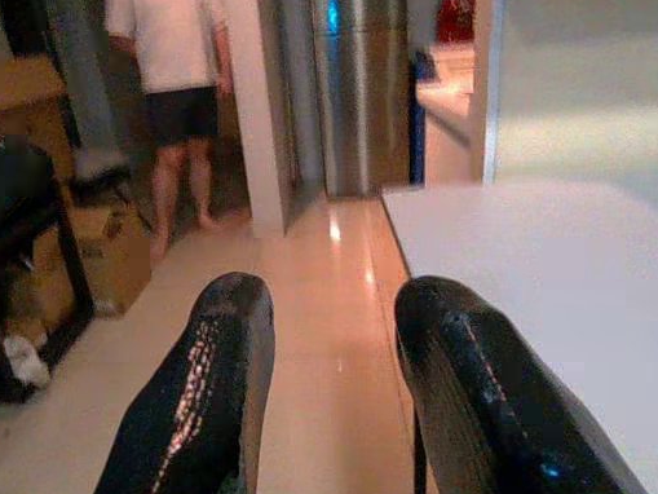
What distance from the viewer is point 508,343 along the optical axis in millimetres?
72

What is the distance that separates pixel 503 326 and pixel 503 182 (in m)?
0.752

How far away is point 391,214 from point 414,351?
2.081ft

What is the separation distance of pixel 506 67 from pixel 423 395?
77.7 cm

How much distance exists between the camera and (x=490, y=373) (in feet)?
0.220

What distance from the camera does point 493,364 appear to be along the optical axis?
6.8 centimetres

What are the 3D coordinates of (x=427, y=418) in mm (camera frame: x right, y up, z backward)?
(15, -27, -83)

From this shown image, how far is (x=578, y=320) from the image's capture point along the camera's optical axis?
436 mm

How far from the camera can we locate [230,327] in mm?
74

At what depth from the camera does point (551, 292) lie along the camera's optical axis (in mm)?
483

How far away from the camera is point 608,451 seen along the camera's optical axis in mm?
63

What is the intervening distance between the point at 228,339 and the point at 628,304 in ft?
1.533

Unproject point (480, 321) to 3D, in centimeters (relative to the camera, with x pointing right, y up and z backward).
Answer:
(2.2, -1.1, -7.7)

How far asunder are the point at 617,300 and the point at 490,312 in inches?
17.42

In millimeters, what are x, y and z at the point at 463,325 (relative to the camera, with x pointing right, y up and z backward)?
(19, -11, -76)

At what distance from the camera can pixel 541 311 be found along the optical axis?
0.456 metres

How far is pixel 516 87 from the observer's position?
2.551 feet
